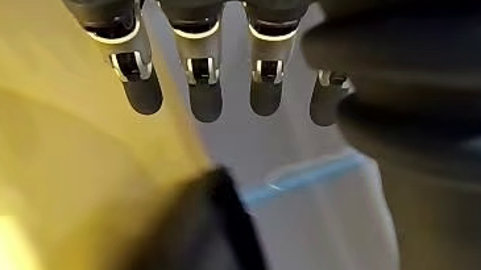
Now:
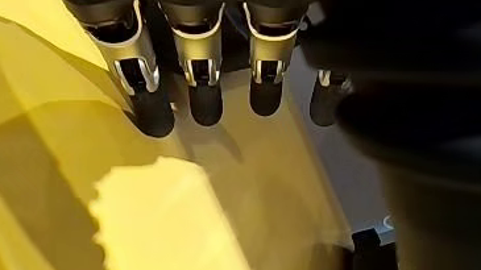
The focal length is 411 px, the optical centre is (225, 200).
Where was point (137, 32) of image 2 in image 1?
on the gripper
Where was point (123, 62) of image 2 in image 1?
on the gripper
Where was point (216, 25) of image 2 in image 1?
on the gripper
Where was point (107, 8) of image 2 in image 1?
on the gripper
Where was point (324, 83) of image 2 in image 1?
on the gripper
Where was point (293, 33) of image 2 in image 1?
on the gripper
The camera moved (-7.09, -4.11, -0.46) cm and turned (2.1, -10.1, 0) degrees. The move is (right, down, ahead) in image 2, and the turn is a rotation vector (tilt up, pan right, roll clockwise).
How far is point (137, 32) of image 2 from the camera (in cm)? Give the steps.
In image 1: it moves with the camera, so can't triangulate
Depth: about 12.3 cm
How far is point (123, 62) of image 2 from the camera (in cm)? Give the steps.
In image 1: it moves with the camera, so can't triangulate
Depth: about 13.3 cm
